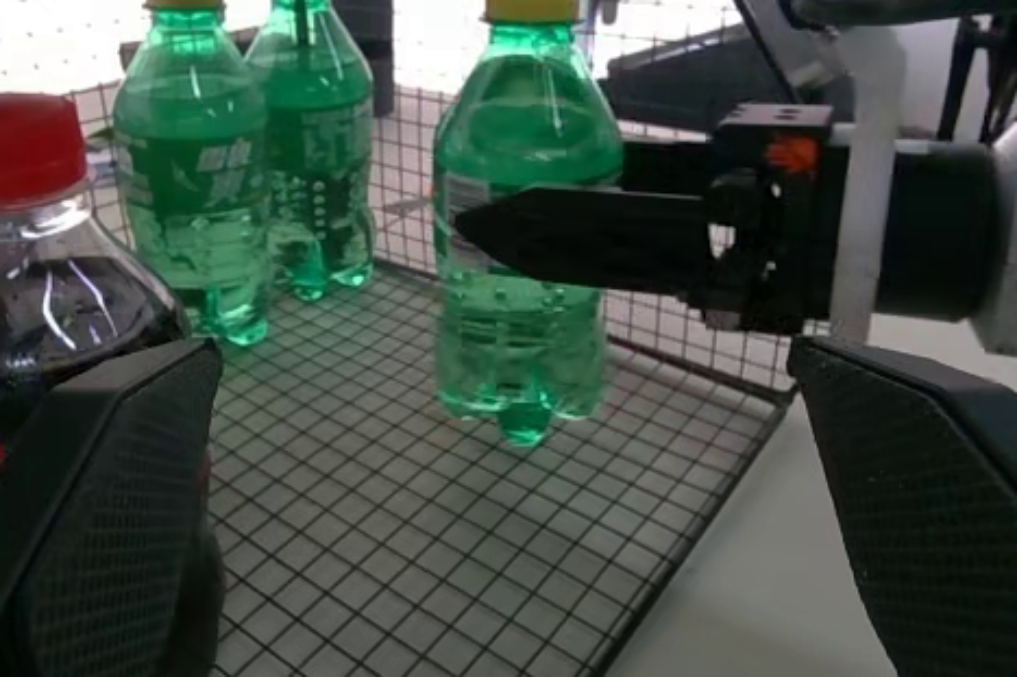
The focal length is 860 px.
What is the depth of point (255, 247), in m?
0.358
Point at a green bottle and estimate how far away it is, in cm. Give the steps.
Location: (188, 114)
Edge pixels: (119, 153), (264, 151)
Apparent size = sqrt((264 - 119)**2 + (153 - 151)**2) = 145 px
True size ~ 5.5 cm
Depth = focal length * true size / apparent size = 860 * 5.5 / 145 = 32.6 cm
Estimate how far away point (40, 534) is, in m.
0.061
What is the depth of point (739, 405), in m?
0.349
